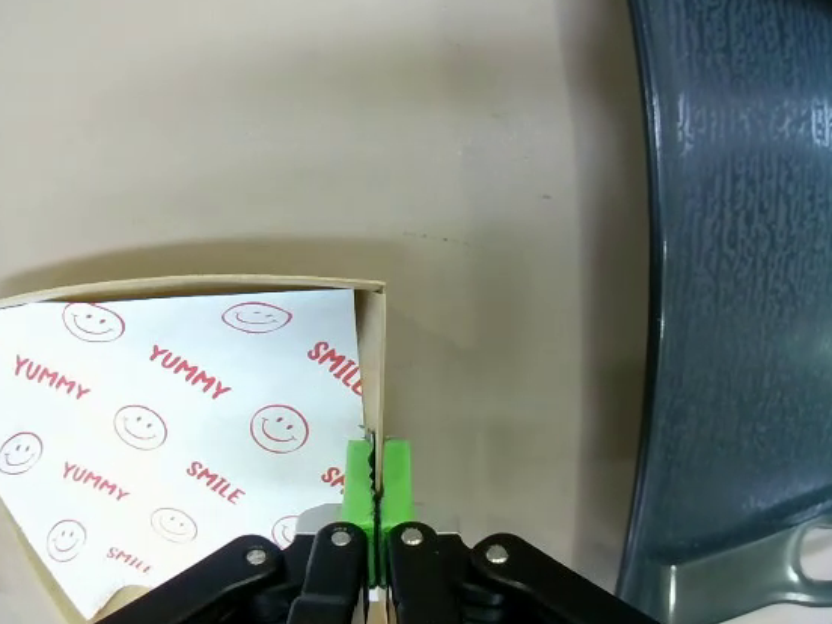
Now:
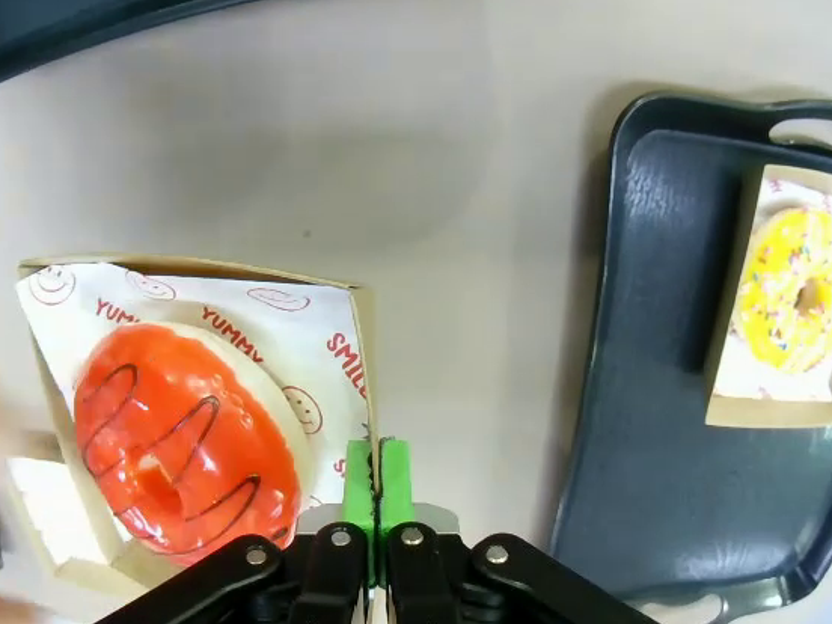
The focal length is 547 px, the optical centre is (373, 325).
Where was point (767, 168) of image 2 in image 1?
out of view
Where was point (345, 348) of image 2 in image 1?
moved
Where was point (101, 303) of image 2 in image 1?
moved
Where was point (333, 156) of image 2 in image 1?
out of view
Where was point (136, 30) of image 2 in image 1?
out of view
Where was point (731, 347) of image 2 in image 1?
out of view
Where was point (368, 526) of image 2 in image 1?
on the gripper
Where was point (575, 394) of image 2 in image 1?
out of view
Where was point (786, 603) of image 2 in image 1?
out of view
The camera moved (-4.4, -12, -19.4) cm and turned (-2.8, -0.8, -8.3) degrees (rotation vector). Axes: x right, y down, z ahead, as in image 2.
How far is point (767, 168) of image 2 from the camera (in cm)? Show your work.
Match in image 1: out of view, so can't triangulate
Estimated depth ≈ 20.4 cm
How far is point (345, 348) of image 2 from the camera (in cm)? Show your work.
Match in image 1: it moved, so can't triangulate
Estimated depth ≈ 14.0 cm
